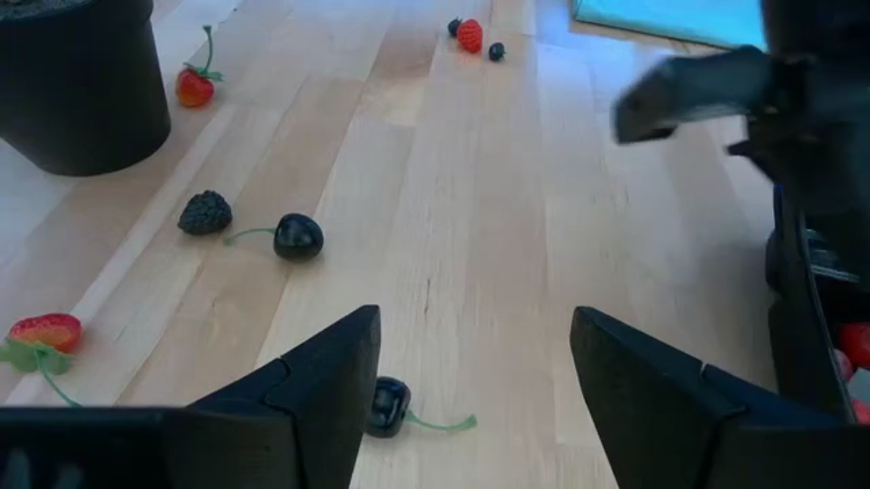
Q: If the strawberry at 44,333 and the blackberry at 205,213 exchange spots in this image, where does the blackberry at 205,213 sit relative to the strawberry at 44,333, right or left? Return JSON.
A: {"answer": "left"}
Q: Counting sideways only, which of the blackberry at 205,213 or the strawberry at 44,333 sits farther from the left side of the frame? Return JSON.
A: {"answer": "the blackberry"}
Q: If I pad the canvas so the dark cherry at 297,237 ends up centred, which side needs no padding, right or left? Return JSON.
A: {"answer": "right"}
